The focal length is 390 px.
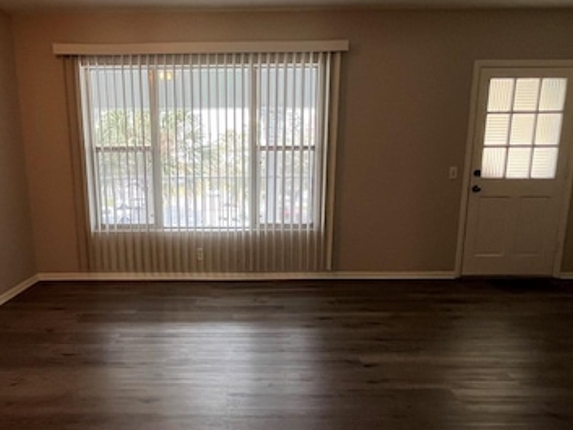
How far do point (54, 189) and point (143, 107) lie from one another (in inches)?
48.7

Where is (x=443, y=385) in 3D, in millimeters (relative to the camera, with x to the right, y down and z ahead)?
(871, 979, 2279)

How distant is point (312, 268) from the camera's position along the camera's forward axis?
13.3ft

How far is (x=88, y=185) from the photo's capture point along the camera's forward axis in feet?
12.1

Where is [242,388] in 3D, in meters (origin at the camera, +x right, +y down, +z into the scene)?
(-0.26, 0.98, 2.11)

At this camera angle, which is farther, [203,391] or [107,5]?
[107,5]

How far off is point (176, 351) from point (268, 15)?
302cm

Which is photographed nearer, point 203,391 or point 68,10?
point 203,391

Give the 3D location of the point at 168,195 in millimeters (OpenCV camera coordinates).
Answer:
(-1226, -187, 3787)

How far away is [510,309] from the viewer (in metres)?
3.47

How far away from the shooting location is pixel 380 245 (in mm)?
4115

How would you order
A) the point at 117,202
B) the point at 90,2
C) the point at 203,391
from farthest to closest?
the point at 117,202
the point at 90,2
the point at 203,391

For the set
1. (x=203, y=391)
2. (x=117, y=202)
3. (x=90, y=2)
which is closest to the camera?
(x=203, y=391)

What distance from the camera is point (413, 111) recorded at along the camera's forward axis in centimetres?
396

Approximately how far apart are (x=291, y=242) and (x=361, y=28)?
2.12 m

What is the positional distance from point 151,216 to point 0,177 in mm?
1367

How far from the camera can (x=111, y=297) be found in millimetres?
3386

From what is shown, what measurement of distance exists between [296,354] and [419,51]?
3.02m

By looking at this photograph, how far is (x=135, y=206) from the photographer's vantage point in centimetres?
377

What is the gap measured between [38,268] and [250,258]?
2.23 metres

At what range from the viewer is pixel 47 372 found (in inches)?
84.9

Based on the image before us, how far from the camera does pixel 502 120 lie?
406 cm
